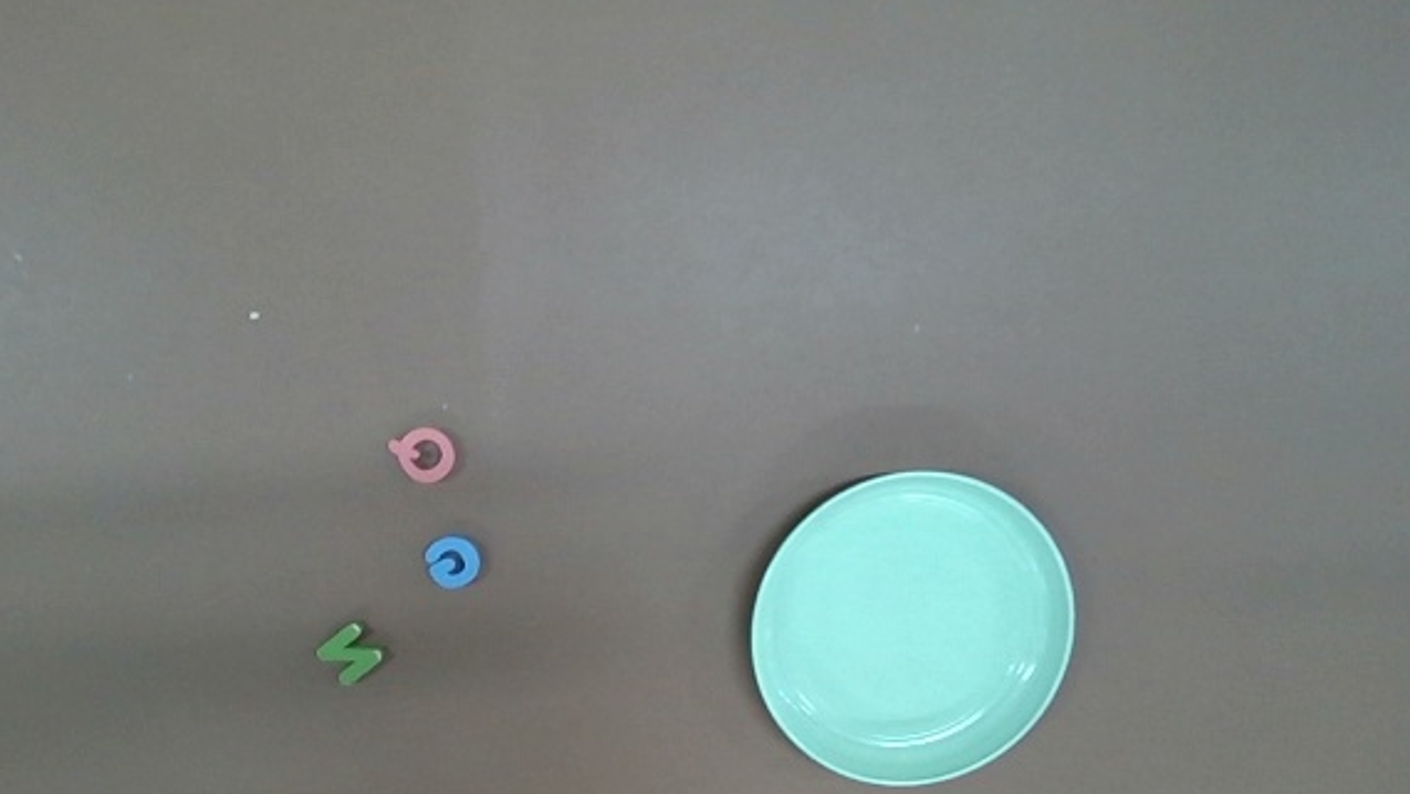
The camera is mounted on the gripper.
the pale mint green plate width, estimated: 196mm.
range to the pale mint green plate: 598mm.
